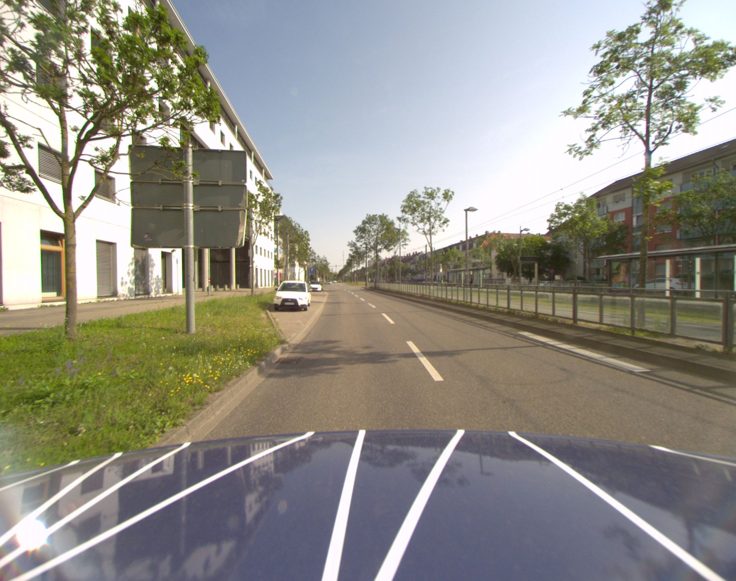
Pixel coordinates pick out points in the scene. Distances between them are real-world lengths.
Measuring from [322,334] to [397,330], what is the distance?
2.43 metres

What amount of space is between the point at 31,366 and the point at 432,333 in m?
8.24

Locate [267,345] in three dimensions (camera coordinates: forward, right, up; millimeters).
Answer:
(7094, -2462, -1330)

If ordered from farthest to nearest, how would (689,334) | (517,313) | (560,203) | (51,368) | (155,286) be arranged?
1. (560,203)
2. (155,286)
3. (517,313)
4. (689,334)
5. (51,368)

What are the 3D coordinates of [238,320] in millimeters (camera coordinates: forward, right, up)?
(10409, -4665, -1086)

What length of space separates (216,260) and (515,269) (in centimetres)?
5454

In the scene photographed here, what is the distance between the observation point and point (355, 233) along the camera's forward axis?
43898 millimetres

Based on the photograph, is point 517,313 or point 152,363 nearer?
point 152,363

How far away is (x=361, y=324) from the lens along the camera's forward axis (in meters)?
11.2

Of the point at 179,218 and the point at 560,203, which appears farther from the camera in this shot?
the point at 560,203

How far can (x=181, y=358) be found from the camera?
528cm

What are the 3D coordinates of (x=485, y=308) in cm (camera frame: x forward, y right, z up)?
(1234, 490, -74)

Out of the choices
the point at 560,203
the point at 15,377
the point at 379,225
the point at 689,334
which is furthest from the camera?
the point at 379,225

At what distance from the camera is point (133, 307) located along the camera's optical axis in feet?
43.9

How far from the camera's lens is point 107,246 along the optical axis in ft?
49.5

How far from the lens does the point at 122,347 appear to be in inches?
232

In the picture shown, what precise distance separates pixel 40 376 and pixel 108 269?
14.5m

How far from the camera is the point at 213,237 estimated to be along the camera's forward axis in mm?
7304

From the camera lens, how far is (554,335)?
7.32 metres

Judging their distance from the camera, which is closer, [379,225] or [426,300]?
[426,300]

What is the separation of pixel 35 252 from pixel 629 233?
151ft

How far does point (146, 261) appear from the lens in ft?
59.1

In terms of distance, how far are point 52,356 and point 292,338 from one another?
4905 mm
